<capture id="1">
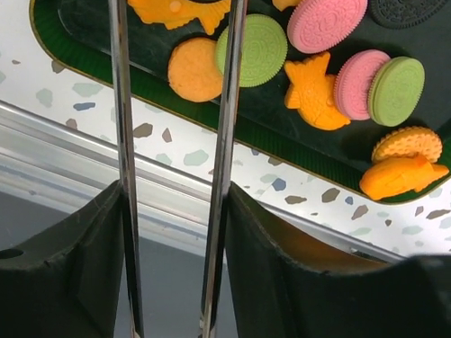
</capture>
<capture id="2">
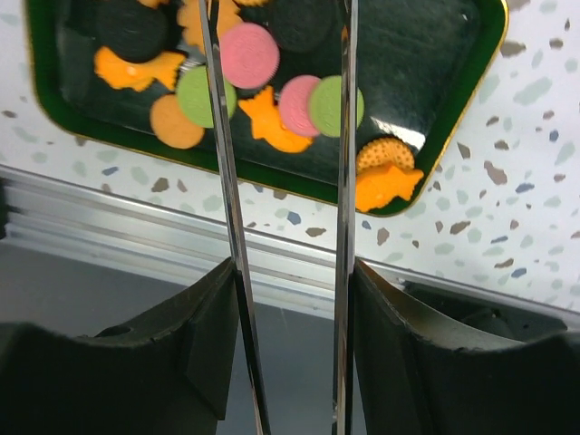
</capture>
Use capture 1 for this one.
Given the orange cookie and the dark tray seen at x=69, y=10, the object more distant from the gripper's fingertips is the dark tray.
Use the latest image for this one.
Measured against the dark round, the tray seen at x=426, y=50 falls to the right in the image.
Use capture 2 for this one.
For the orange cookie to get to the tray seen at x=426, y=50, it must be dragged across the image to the right.
